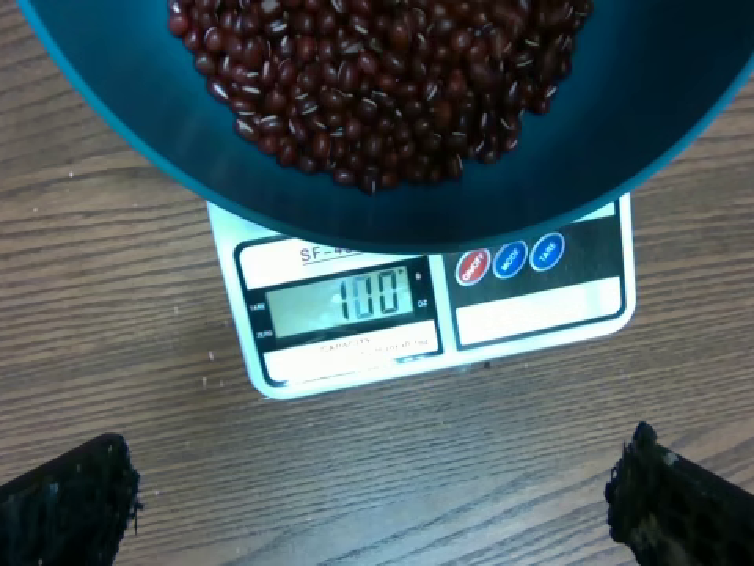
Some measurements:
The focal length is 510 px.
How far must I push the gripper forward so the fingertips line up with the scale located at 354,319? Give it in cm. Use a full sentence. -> Measured along the approach axis, the fingertips are short of the scale located at 354,319 by 9.5cm.
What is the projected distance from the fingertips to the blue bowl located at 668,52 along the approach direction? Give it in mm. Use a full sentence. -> The blue bowl located at 668,52 lies ahead of the gripper tips, along the gripper axis, by 69mm.
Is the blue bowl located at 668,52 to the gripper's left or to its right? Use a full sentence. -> To line up with the blue bowl located at 668,52, the gripper must shift right.
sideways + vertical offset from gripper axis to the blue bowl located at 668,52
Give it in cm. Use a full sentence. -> To center the blue bowl located at 668,52 on the tool axis, the gripper moves 7.2cm to the right and 6.8cm up.
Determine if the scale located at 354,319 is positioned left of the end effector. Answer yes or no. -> yes
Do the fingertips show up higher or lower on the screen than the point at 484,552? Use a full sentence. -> In the image, the fingertips appear higher than the point at 484,552.
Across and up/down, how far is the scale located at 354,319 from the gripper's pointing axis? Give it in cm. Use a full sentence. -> To center the scale located at 354,319 on the tool axis, the gripper moves 1.1cm to the left and 2.4cm down.
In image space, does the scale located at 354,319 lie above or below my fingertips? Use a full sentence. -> The scale located at 354,319 appears above the fingertips in the photo.
